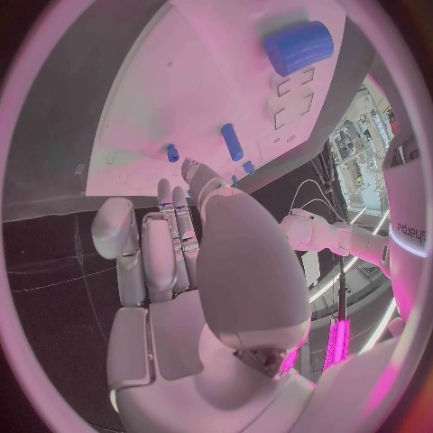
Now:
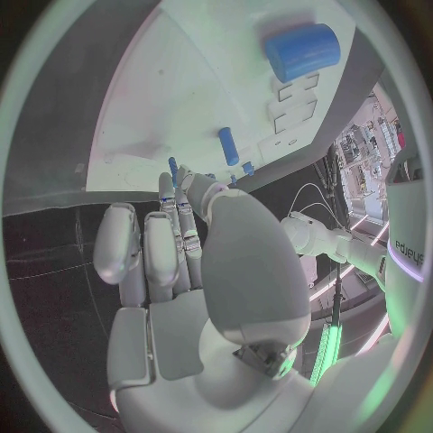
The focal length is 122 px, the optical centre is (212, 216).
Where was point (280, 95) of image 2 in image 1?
[280, 90]
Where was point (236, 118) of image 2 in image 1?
[238, 115]
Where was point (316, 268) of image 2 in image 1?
[318, 265]
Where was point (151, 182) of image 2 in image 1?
[152, 185]
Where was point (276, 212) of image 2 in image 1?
[276, 211]
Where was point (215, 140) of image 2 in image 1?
[218, 137]
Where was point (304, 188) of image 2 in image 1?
[303, 185]
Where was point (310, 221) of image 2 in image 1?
[312, 216]
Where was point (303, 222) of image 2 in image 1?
[305, 218]
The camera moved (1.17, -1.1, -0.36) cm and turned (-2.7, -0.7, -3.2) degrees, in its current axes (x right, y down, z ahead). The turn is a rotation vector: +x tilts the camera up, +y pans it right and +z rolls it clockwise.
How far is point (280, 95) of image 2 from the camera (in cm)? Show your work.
Match in image 1: (280, 90)
Lens distortion: too large to triangulate
Depth ≈ 9.7 cm
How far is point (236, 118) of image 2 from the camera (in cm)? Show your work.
Match in image 1: (238, 115)
Lens distortion: too large to triangulate
Depth ≈ 14.0 cm
